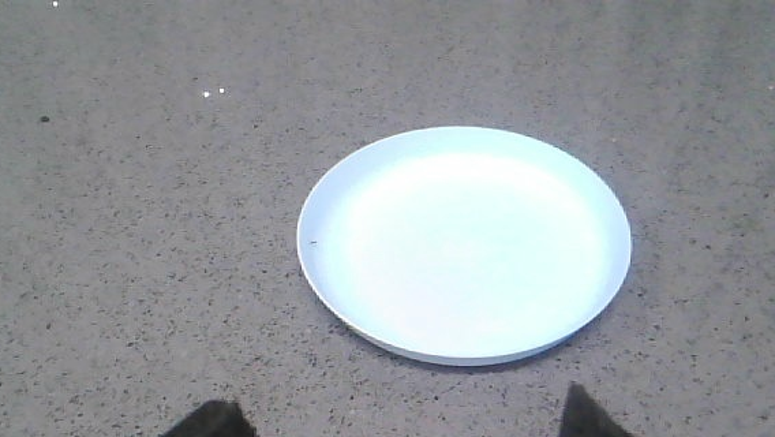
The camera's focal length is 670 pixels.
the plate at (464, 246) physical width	18.0 cm
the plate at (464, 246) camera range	39.0 cm
